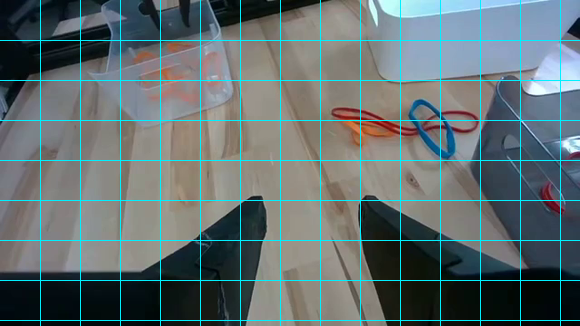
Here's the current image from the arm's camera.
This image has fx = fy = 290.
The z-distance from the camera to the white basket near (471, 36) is 28.9 cm.
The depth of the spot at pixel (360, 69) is 36.5 cm.
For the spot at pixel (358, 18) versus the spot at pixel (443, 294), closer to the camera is the spot at pixel (443, 294).
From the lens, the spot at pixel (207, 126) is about 33.5 cm away.
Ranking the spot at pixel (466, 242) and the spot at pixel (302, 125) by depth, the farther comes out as the spot at pixel (302, 125).
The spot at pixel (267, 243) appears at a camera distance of 23.8 cm.
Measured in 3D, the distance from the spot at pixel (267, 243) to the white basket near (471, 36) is 27.8 cm.
